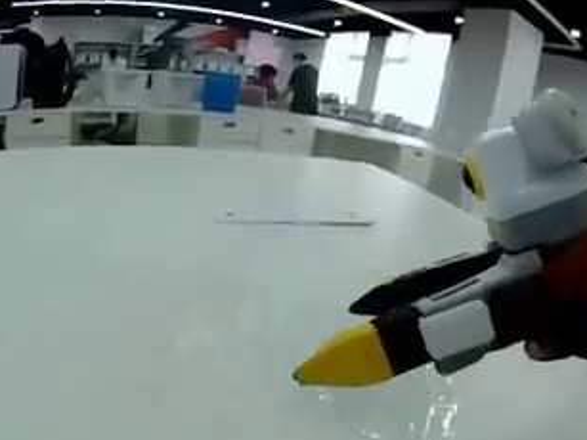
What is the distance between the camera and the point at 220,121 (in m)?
2.42

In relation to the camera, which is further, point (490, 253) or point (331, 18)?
point (331, 18)

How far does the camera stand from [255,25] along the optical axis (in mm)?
6322

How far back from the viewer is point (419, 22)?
5255mm

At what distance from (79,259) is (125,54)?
6.44 metres

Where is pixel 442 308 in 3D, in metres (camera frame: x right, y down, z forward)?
(0.070, 0.039, 0.176)

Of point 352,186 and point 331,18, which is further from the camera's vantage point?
point 331,18

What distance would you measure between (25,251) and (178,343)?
0.25 m

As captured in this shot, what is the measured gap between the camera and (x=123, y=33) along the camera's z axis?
18.587ft

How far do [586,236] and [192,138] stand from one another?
247.7 centimetres

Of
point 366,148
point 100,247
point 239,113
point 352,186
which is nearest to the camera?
point 100,247

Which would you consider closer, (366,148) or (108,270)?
(108,270)

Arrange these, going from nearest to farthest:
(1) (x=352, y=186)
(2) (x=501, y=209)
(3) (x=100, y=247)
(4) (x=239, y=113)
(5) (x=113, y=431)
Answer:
(2) (x=501, y=209) < (5) (x=113, y=431) < (3) (x=100, y=247) < (1) (x=352, y=186) < (4) (x=239, y=113)

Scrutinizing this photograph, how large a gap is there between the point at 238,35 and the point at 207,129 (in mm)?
4571

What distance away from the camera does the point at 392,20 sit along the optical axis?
17.823 feet

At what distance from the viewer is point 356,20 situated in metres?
6.26

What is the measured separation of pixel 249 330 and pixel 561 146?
0.29m

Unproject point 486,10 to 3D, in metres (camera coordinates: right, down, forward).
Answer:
(2.249, -2.617, 3.971)

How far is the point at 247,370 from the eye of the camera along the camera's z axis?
0.30 m

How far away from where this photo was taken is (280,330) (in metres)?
0.36

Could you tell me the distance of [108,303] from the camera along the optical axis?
346 mm

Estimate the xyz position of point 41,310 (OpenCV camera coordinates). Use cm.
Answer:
(-23.0, 7.2, 31.0)

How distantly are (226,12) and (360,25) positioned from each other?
2192 mm
